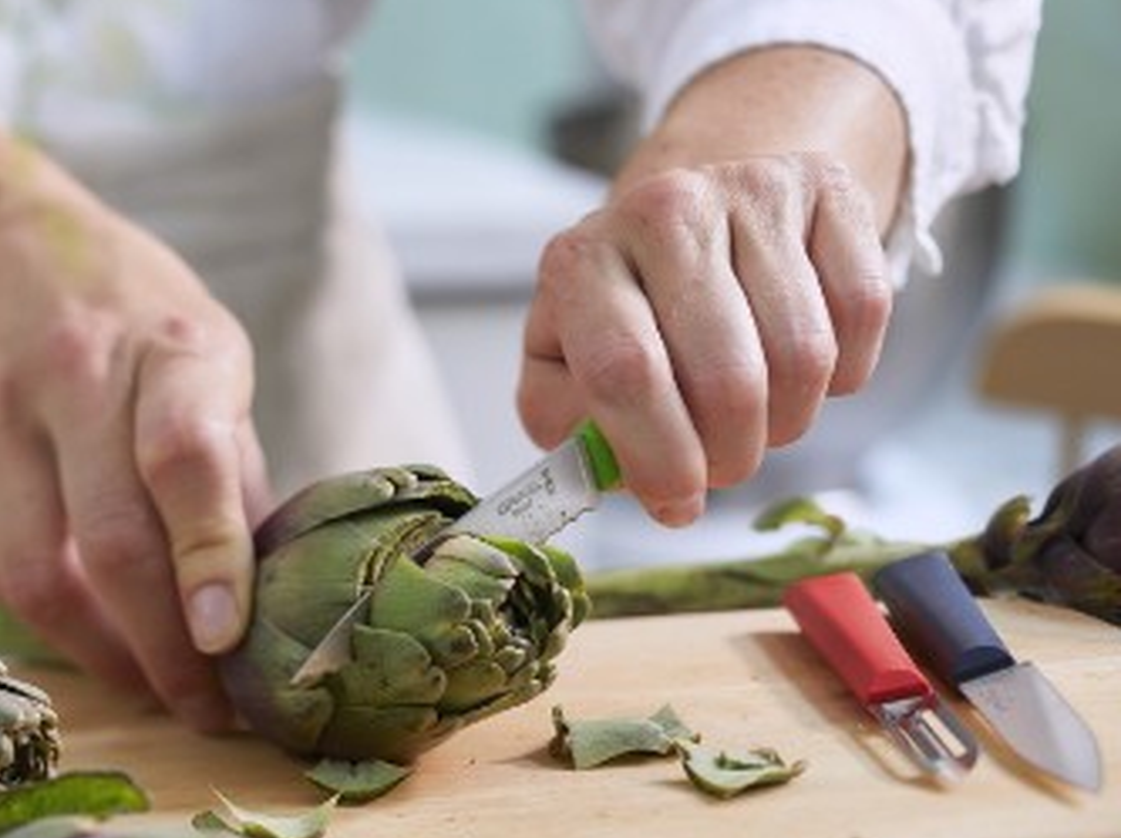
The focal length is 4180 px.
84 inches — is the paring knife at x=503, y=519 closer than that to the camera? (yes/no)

yes

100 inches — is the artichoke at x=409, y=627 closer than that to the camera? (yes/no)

yes

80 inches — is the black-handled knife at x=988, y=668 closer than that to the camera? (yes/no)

yes

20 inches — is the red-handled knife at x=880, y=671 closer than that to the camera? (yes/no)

no

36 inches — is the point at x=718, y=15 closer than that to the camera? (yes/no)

no

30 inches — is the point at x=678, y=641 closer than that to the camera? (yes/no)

no

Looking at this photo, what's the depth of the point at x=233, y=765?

44.7 inches

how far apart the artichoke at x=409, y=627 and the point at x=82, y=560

7.0 inches

